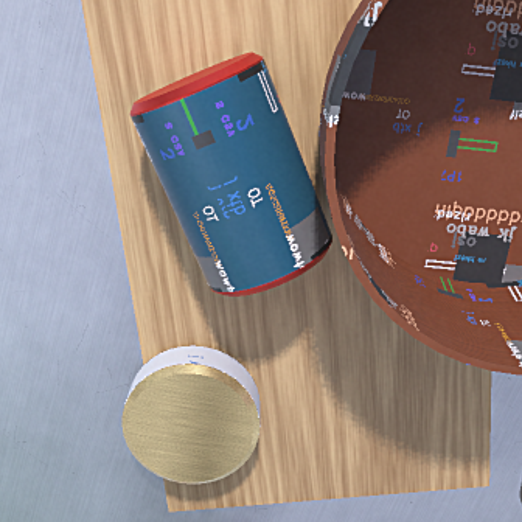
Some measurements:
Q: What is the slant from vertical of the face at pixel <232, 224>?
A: around 80 degrees
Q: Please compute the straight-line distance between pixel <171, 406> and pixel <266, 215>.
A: around 14.6 cm
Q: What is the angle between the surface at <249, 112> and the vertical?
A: around 53 degrees
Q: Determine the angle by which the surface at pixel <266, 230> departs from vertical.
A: around 77 degrees
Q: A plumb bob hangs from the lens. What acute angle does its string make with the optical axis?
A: around 19 degrees
